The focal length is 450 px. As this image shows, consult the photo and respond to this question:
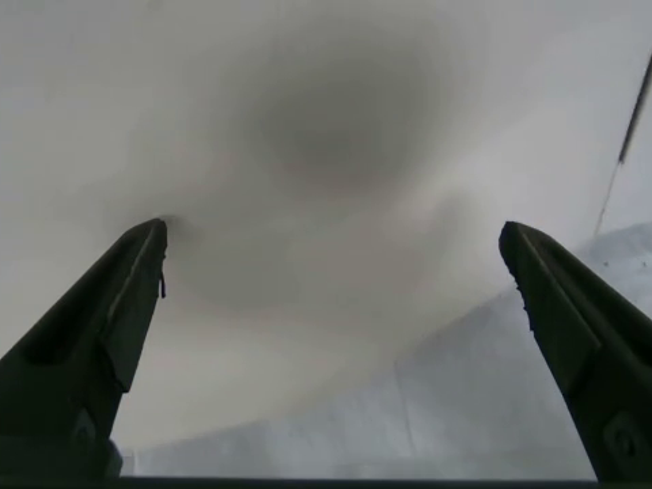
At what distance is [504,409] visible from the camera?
574mm

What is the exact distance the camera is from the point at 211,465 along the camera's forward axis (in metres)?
0.774

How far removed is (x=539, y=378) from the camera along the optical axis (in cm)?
56.2

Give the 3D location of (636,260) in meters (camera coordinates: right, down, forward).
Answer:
(0.365, 0.018, 0.539)

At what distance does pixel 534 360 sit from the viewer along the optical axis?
1.867 ft

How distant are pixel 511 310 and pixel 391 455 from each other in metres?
0.263

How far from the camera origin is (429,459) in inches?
23.86

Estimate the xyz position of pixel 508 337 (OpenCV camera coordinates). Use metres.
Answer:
(0.235, 0.120, 0.586)

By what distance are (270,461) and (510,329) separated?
43.0 cm

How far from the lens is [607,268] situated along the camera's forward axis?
21.90 inches

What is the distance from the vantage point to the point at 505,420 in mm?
571

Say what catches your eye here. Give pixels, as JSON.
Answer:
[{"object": "door", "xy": [277, 136]}]

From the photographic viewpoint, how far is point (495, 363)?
0.588 meters
